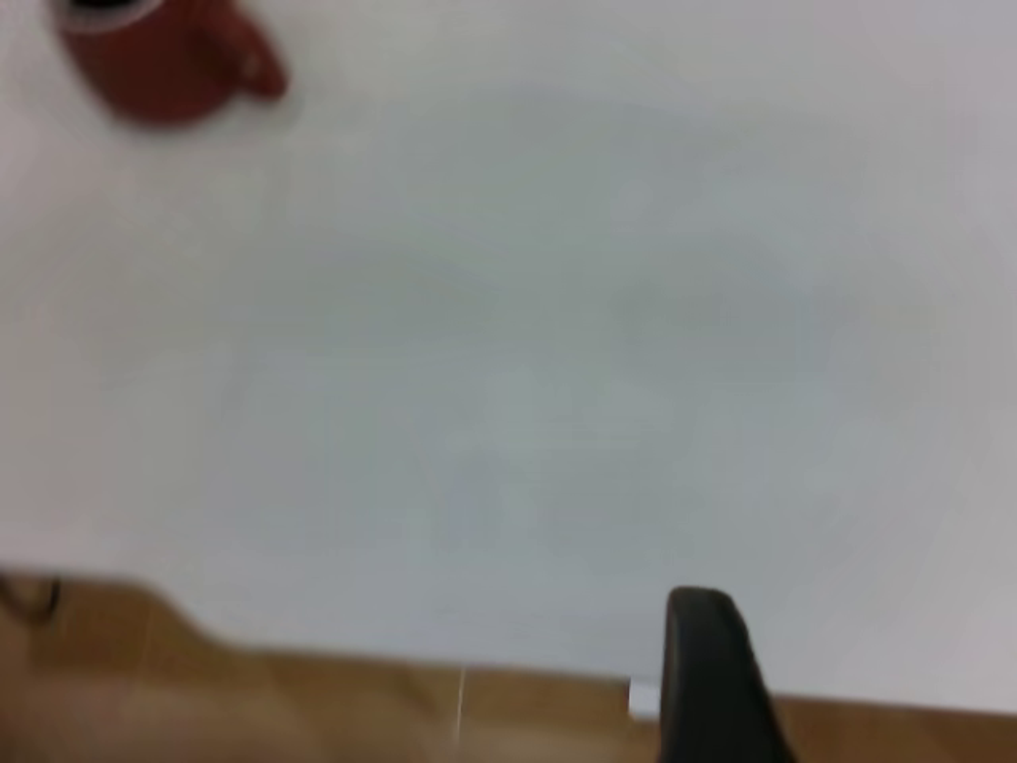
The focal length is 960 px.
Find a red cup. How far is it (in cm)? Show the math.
Location: (167, 72)
Opposite edges: (73, 63), (282, 63)
Span in the image = 282 − 73 = 209 px
Physical span ≈ 10.1 cm
Distance = focal length × physical span / span in the image = 960 × 10.1 / 209 = 46.4 cm
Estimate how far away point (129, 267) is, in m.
0.514
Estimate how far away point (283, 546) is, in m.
0.469
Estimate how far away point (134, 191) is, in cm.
52.7
